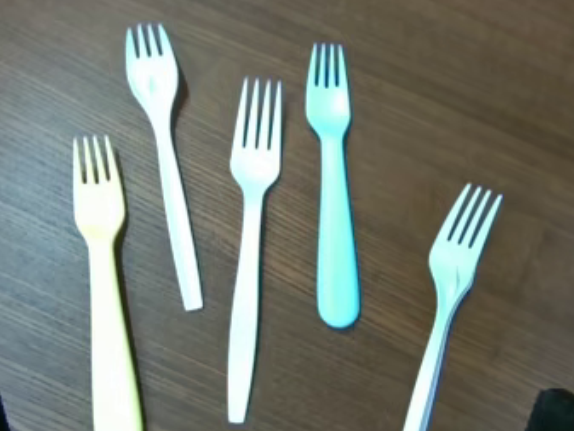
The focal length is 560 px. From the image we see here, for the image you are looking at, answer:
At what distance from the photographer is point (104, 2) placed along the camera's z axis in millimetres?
323

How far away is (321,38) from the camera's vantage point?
335 mm

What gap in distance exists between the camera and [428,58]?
1.119 feet

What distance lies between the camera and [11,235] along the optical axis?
11.02 inches

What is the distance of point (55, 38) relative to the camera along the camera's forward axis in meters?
0.31

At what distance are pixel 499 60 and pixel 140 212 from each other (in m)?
0.24

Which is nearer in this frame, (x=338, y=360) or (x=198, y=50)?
(x=338, y=360)

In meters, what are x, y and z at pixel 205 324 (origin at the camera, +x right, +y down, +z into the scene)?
(-0.042, 0.056, 0.281)

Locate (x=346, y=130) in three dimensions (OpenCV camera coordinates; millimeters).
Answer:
(34, -49, 321)

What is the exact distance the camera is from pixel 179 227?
0.29 meters

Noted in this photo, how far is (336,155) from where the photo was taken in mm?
311

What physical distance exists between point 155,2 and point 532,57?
0.24 meters

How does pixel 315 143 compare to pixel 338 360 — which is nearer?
pixel 338 360

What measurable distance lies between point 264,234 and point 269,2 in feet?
0.48

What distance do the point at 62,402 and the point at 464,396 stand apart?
7.99 inches

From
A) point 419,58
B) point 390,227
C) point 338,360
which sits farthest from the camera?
point 419,58

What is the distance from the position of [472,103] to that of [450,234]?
86mm

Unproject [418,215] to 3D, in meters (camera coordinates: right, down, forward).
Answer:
(0.074, 0.000, 0.313)

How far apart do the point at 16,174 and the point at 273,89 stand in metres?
0.15

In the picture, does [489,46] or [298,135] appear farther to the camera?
[489,46]

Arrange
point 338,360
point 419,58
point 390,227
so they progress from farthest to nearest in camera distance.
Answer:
point 419,58, point 390,227, point 338,360

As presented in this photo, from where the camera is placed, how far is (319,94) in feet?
1.04

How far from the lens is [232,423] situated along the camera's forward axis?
271 millimetres
